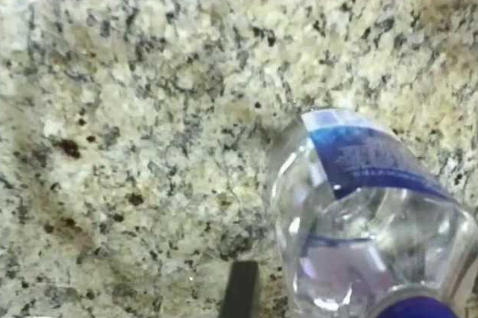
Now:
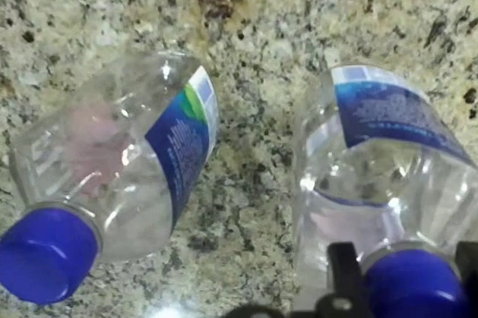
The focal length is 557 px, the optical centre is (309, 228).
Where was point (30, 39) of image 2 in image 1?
out of view
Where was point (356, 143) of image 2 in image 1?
moved
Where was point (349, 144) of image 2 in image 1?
moved
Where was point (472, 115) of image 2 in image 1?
out of view
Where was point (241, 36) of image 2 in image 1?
out of view
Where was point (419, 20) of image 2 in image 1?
out of view
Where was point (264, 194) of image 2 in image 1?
out of view
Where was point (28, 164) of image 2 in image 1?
out of view
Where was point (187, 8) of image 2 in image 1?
out of view
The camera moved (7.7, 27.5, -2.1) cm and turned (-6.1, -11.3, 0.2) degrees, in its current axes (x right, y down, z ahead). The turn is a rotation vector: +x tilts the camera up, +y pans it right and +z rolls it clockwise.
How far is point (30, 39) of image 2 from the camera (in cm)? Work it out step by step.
Same point in image 1: out of view, so can't triangulate
Depth ≈ 32.7 cm
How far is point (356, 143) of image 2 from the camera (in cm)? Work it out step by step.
Same point in image 1: it moved, so can't triangulate
Depth ≈ 18.4 cm
